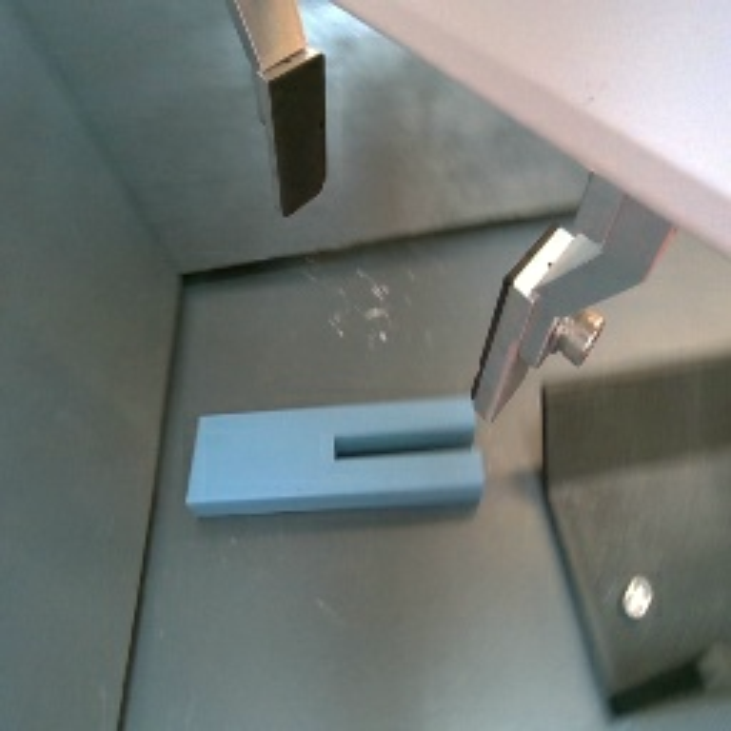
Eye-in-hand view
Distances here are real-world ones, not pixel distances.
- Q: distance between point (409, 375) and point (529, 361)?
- Best guess: 5.9 inches.
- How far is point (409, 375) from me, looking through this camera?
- I'd say 10.5 inches.
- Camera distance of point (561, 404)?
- Close to 8.5 inches.
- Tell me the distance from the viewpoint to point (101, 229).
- 10.6 inches, roughly.
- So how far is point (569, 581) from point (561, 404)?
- 2.5 inches or so.
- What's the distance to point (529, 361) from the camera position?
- The camera is 4.7 inches from point (529, 361).
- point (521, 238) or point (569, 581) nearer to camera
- Point (569, 581) is closest.
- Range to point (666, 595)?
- The camera is 7.8 inches from point (666, 595).
